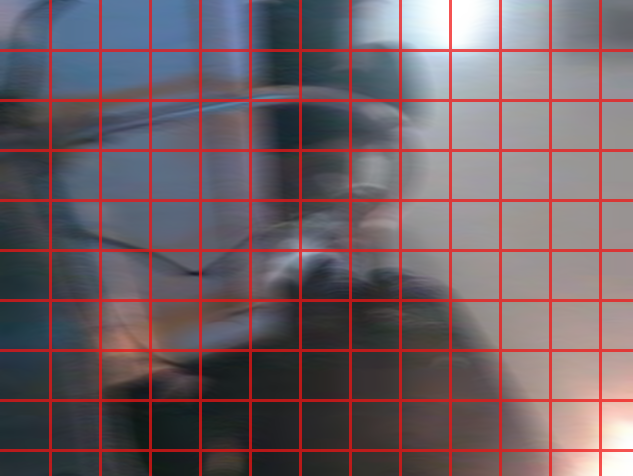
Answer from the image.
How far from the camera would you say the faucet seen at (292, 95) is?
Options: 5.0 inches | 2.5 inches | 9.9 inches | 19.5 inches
19.5 inches

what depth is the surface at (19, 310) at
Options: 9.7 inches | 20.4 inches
20.4 inches

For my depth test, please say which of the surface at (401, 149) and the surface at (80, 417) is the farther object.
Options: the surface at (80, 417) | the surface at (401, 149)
the surface at (80, 417)

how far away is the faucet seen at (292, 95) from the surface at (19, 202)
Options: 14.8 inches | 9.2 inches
9.2 inches

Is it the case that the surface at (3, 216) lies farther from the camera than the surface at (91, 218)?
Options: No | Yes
No

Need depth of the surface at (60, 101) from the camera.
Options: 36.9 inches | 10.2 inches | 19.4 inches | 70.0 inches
19.4 inches

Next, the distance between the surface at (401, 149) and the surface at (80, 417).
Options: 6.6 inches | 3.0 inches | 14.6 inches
14.6 inches

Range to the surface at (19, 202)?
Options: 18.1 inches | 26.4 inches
18.1 inches

